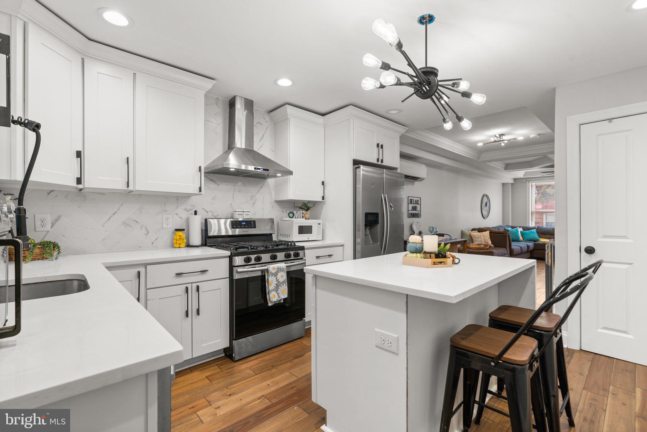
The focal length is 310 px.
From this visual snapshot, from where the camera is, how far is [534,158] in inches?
290

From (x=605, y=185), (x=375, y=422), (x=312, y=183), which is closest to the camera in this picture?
(x=375, y=422)

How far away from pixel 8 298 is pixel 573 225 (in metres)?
3.88

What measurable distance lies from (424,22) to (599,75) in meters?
1.88

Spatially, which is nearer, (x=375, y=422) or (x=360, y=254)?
(x=375, y=422)

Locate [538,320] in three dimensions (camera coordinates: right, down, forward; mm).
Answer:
(1161, 563, 1676)

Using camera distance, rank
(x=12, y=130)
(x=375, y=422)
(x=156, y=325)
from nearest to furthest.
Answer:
(x=156, y=325) < (x=375, y=422) < (x=12, y=130)

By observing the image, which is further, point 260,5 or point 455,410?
point 260,5

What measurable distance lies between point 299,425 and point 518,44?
2.95 metres

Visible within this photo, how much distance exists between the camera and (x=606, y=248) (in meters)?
2.70

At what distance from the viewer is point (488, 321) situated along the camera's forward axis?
208 centimetres

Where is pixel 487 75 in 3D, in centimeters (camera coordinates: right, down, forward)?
(146, -125, 275)

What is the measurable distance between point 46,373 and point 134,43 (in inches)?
96.1

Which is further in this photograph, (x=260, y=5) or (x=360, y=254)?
(x=360, y=254)

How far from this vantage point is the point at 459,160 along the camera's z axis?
6.84 metres

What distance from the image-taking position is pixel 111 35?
2.15 metres

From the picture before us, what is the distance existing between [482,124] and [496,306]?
137 inches

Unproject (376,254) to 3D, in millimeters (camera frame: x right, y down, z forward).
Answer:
(640, 458, 3729)

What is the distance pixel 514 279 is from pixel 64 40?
3443mm

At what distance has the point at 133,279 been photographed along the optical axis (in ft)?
7.08

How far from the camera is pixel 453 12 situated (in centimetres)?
194

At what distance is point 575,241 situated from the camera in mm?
2846

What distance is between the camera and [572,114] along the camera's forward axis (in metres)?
2.86
